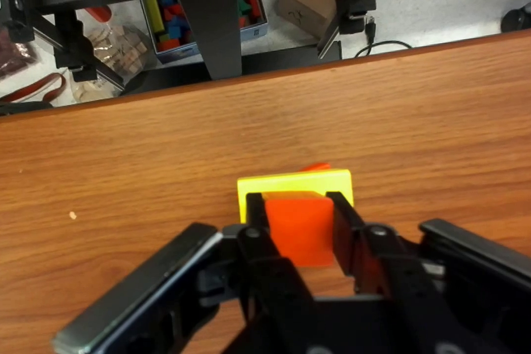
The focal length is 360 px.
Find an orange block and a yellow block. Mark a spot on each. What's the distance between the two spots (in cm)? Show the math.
Orange block: at (300, 217), depth ≈ 15.4 cm
Yellow block: at (319, 182), depth ≈ 18.7 cm
Difference in the image plane ≈ 2.2 cm
Depth difference = 18.7 − 15.4 = 3.3 cm
Distance = √(difference in the image plane² + depth difference²) = √(2.2² + 3.3²) = 4.0 cm
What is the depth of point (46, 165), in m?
0.260
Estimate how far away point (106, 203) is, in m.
0.259
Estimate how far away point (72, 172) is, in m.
0.260
